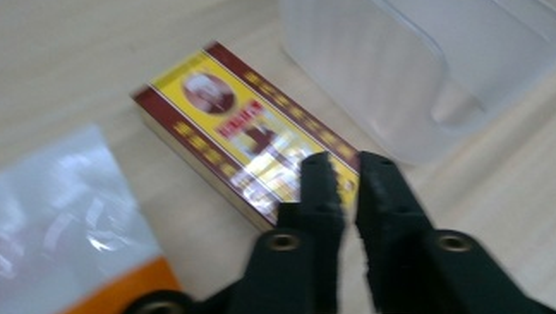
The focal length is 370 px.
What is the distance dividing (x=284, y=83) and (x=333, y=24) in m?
0.064

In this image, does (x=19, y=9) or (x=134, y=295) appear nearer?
(x=134, y=295)

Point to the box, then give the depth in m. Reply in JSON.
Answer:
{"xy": [232, 122], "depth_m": 0.199}

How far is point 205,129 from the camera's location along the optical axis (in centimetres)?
19.7

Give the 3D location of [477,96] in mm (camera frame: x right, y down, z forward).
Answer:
(132, -40, 235)

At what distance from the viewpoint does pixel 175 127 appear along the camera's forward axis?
0.197 metres

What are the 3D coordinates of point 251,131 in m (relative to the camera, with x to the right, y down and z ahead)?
(-0.013, -0.013, 0.197)

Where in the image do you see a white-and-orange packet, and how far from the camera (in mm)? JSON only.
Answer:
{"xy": [43, 244], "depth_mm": 145}

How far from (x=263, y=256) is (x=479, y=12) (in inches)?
8.56

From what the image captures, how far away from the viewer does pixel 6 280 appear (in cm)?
14.3

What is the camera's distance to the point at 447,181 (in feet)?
0.682

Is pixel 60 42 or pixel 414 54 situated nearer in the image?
pixel 414 54

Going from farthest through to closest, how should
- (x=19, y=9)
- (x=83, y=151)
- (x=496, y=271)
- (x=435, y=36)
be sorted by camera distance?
(x=19, y=9)
(x=435, y=36)
(x=83, y=151)
(x=496, y=271)

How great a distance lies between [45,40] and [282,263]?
0.255m

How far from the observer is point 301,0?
0.194m

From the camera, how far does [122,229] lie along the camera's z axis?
14.6 centimetres

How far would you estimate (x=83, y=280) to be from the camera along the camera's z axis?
0.140 m

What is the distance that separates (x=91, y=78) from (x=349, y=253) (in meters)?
0.184

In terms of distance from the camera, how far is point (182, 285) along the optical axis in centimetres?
17.8
